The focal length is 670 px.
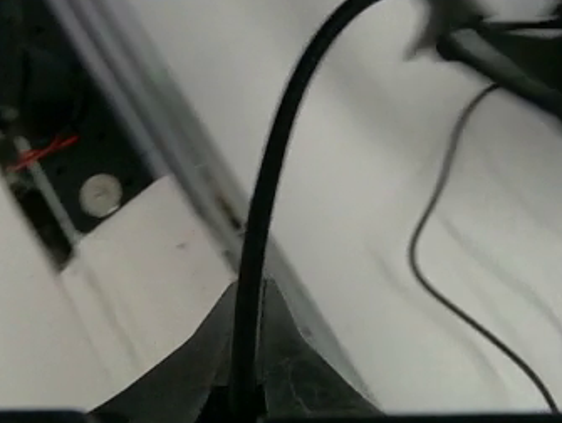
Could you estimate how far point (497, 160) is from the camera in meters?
0.386

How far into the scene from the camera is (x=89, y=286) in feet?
1.552

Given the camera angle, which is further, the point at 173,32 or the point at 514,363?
the point at 173,32

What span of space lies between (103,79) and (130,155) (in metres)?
0.062

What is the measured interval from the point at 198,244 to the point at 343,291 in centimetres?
10.1

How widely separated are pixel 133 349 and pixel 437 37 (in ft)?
1.000

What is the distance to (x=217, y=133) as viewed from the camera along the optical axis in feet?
1.456

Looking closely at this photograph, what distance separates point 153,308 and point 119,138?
119 millimetres

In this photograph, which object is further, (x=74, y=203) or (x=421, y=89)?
(x=74, y=203)

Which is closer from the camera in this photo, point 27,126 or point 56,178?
point 27,126

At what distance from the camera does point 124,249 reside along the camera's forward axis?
17.92 inches

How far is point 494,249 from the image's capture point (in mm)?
384

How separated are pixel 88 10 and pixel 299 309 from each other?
10.43 inches

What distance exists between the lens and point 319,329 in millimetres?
414

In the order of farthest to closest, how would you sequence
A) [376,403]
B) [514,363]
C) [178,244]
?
[178,244]
[376,403]
[514,363]

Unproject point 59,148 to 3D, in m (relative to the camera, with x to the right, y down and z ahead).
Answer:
(-0.159, -0.045, 0.474)

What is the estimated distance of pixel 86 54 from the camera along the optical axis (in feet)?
1.564

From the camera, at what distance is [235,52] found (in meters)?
0.442

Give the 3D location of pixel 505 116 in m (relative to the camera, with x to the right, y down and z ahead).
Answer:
(0.131, -0.055, 0.386)

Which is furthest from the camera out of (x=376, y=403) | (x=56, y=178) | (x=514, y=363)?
(x=56, y=178)

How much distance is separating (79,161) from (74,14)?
0.111m

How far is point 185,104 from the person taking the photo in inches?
17.81

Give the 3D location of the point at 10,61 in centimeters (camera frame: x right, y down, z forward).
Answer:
(-15.3, -8.5, 37.3)
